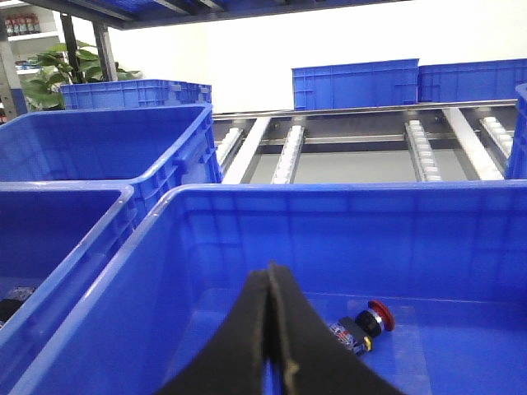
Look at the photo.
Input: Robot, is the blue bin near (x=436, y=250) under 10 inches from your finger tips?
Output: Nope.
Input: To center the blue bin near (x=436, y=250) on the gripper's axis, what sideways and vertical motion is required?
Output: 7.7 inches right, 6.2 inches down.
